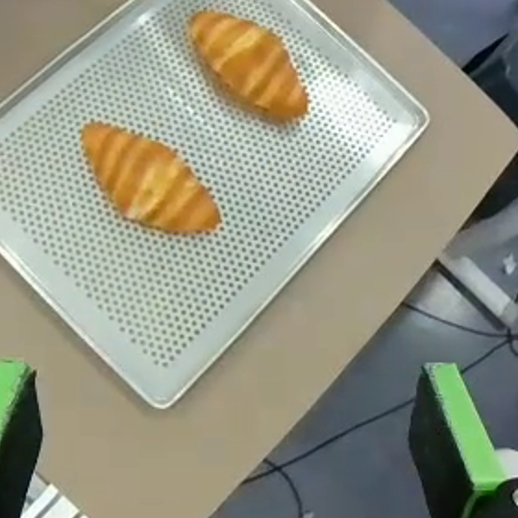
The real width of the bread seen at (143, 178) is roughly 0.07 meters.
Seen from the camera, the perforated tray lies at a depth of 0.59 meters.
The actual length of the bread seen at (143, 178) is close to 0.14 meters.
